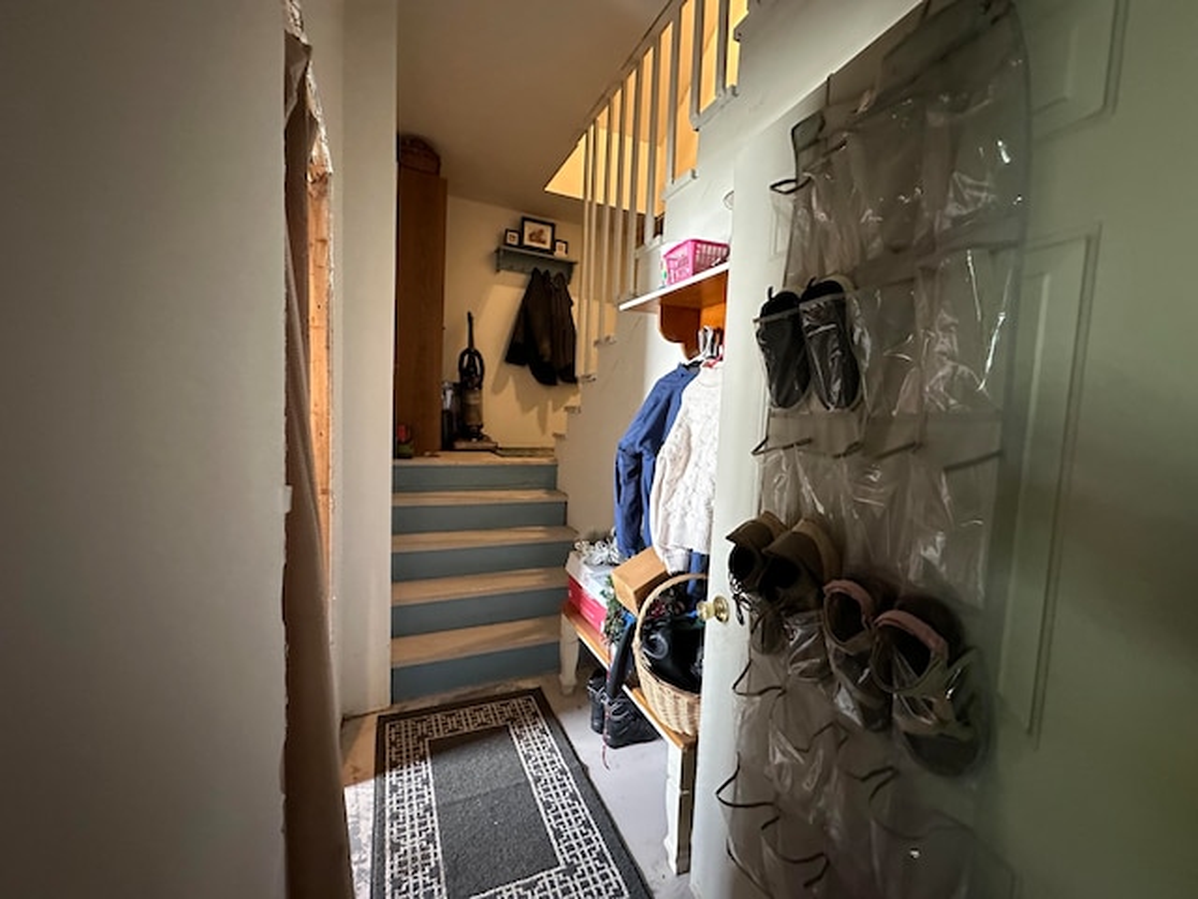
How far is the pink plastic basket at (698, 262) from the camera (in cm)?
144.3
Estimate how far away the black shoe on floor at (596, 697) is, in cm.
189.8
